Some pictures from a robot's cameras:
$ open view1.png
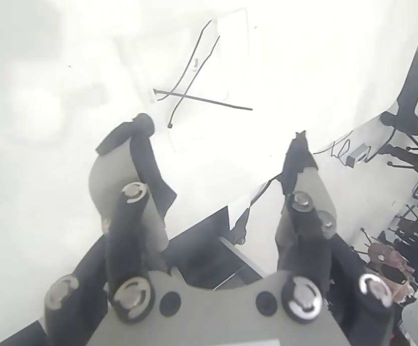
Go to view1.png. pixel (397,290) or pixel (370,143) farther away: Pixel (397,290).
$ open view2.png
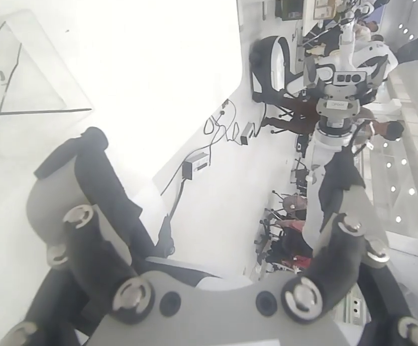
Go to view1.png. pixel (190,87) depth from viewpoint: 0.212 m.
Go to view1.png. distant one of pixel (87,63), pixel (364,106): Pixel (364,106).
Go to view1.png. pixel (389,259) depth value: 3.293 m.
